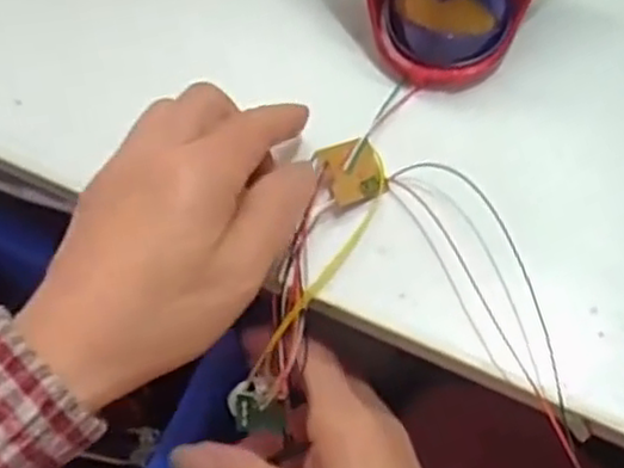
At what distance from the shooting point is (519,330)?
31.3cm

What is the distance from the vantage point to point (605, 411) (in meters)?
0.303

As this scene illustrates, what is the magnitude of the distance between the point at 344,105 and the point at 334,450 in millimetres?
146

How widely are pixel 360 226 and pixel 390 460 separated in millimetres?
95

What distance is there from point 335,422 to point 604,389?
4.15 inches

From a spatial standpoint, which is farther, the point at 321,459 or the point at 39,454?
the point at 321,459

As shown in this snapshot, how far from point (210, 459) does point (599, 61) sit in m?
0.239

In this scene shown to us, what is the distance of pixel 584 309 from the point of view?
1.041ft

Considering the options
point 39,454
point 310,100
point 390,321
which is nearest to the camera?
point 39,454

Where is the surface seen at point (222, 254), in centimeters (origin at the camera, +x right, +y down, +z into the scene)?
(-2.9, 0.7, 26.9)

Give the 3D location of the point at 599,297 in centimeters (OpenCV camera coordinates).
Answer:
(11.3, 2.5, 31.7)

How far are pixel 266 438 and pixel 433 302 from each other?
113 mm

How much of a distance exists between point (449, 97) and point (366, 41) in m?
0.045

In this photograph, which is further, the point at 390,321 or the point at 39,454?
the point at 390,321

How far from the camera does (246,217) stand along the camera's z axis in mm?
283

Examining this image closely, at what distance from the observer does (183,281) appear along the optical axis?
25.9 centimetres

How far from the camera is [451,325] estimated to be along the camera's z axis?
32.0cm

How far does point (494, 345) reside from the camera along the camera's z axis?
1.027 ft

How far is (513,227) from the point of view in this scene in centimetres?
33.1

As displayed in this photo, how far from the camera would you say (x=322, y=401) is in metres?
0.333

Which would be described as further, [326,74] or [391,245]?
[326,74]

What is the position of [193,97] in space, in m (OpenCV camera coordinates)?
(-0.045, -0.052, 0.312)

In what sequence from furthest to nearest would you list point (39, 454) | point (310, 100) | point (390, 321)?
1. point (310, 100)
2. point (390, 321)
3. point (39, 454)
